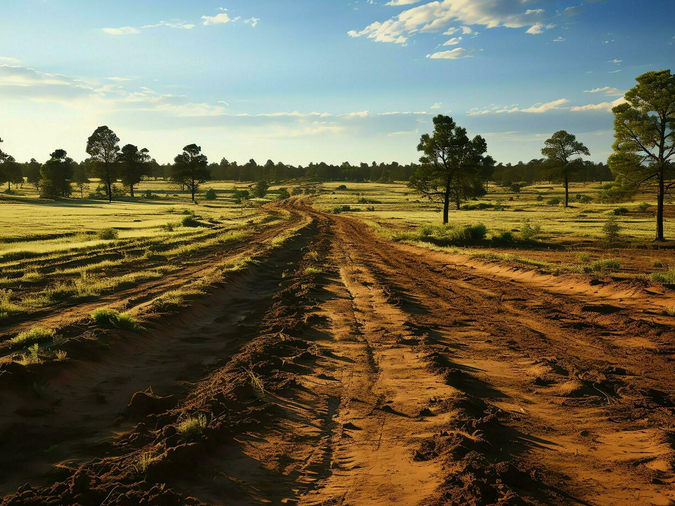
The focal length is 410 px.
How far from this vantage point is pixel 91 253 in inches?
907

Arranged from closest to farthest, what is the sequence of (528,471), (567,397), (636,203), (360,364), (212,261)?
(528,471) < (567,397) < (360,364) < (212,261) < (636,203)

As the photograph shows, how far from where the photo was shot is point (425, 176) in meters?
41.6

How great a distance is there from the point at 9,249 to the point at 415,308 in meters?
23.5

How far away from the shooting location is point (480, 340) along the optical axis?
994cm

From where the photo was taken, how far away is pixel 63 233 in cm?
3287

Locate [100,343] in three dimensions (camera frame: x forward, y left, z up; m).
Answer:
(8.67, 4.99, -1.91)

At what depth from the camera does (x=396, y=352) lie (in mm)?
8977

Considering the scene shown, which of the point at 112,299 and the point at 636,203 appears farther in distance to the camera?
the point at 636,203

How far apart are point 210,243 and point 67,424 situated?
895 inches

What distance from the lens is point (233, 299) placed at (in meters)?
14.3

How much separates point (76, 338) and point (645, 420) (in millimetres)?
10165

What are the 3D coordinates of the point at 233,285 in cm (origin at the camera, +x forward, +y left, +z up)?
(1585, 398, -124)

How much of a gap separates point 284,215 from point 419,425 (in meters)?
52.0

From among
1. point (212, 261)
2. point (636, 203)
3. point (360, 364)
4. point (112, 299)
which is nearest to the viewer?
point (360, 364)

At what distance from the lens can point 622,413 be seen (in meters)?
6.13

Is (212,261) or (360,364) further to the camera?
(212,261)

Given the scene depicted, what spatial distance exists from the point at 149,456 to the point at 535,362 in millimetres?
7094

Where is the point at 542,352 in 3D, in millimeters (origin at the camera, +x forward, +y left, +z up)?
(8932, -4396, -2139)

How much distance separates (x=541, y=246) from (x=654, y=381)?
23.4 meters

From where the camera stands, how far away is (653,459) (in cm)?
493

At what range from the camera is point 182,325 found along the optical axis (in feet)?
36.5

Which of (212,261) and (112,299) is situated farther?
(212,261)
